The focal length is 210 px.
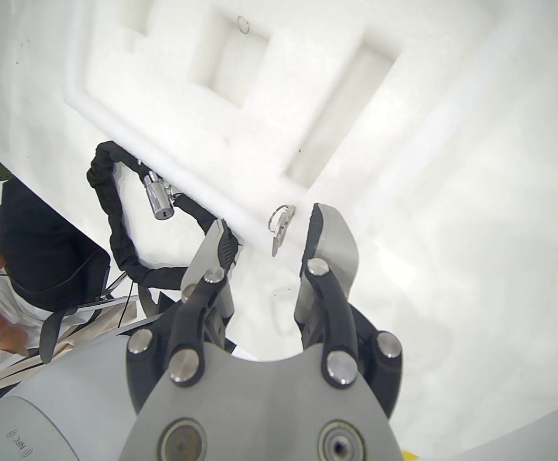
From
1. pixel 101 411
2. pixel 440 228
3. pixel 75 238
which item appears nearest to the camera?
pixel 440 228

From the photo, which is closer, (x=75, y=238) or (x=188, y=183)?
(x=188, y=183)

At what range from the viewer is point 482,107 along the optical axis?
0.399 feet

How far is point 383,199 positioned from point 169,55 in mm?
186

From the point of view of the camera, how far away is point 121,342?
39.4cm

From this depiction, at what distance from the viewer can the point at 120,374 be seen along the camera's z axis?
33.9 centimetres

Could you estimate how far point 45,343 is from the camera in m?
0.519

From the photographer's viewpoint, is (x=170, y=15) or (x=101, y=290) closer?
(x=170, y=15)

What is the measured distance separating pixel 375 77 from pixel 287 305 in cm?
21.9

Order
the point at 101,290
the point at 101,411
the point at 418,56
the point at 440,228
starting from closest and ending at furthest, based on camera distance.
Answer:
the point at 418,56 < the point at 440,228 < the point at 101,411 < the point at 101,290

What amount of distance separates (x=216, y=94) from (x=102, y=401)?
43.8 centimetres

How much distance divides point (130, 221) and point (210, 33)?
0.249 meters

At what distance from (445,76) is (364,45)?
0.047 meters

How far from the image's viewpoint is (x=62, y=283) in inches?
21.23

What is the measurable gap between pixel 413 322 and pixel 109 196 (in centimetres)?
37.4

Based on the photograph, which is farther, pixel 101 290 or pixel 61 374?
pixel 101 290

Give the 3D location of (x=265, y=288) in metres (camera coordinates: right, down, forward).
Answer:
(-0.006, 0.073, 0.241)

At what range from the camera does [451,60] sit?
9.7cm

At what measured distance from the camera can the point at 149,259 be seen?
299 millimetres

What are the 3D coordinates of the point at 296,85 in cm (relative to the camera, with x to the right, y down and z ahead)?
(1.7, -8.9, 12.9)

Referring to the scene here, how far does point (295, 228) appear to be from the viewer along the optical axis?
16.2 centimetres

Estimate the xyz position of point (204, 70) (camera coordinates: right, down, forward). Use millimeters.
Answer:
(-47, -112, 145)

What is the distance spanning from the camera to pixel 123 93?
17.4 centimetres
